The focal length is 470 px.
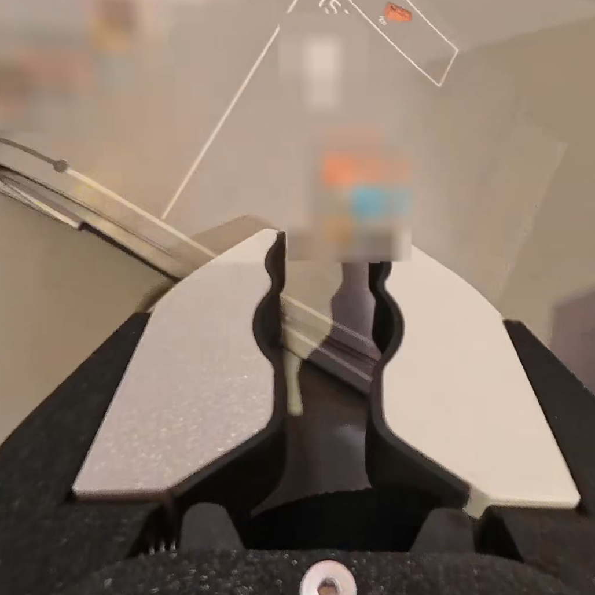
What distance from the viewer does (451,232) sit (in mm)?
169

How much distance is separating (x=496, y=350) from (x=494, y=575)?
4.2 cm

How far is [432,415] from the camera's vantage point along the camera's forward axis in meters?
0.075

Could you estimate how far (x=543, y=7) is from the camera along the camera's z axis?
0.193 meters

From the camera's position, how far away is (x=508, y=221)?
6.70 inches

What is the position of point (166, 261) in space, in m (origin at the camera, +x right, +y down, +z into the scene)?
(-0.038, -0.012, 0.143)

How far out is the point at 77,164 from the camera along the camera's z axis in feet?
0.564

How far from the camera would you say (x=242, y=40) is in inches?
7.18

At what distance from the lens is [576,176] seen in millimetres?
175

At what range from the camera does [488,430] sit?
7.2 cm

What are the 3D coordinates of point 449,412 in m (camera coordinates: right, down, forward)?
(0.025, 0.018, 0.075)

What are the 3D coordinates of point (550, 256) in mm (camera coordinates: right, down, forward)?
(96, -17, 167)

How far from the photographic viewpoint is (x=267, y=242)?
0.119 metres
